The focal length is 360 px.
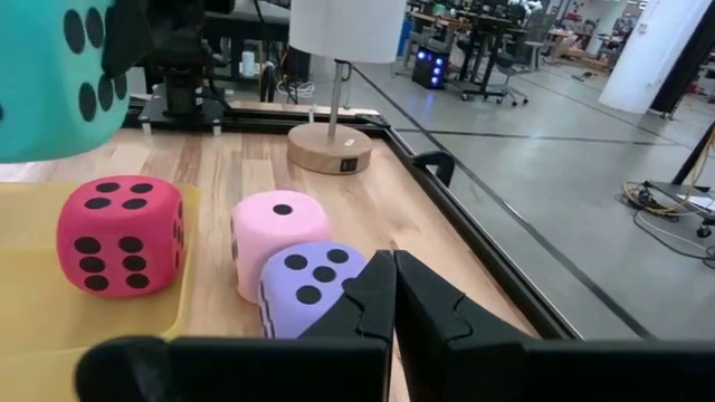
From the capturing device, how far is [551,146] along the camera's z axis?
11.383ft

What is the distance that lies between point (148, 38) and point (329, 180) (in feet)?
1.180

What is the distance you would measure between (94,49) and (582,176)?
11.122ft

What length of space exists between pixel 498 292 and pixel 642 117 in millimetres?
5917

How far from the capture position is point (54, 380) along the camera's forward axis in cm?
24.2

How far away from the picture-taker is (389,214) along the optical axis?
19.27 inches

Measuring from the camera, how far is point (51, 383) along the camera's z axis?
9.50 inches

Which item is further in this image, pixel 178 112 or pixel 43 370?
pixel 178 112

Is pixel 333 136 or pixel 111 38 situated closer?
pixel 111 38

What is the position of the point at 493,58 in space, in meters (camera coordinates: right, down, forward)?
(1.695, -1.806, 4.577)

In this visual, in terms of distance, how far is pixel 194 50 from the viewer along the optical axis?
552mm

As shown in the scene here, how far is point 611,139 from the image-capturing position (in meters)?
3.960

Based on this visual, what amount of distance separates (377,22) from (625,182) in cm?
331.9

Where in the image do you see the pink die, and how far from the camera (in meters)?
[279, 237], 0.289 meters

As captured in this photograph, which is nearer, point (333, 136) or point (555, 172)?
point (333, 136)

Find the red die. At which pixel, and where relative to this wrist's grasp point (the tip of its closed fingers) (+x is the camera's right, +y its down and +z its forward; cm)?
(117,246), offset (-19.6, 1.6, 16.8)

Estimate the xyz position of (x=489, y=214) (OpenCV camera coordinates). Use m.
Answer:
(0.802, 0.083, 2.230)

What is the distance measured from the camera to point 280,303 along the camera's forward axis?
0.763 feet

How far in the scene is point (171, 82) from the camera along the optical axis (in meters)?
0.583
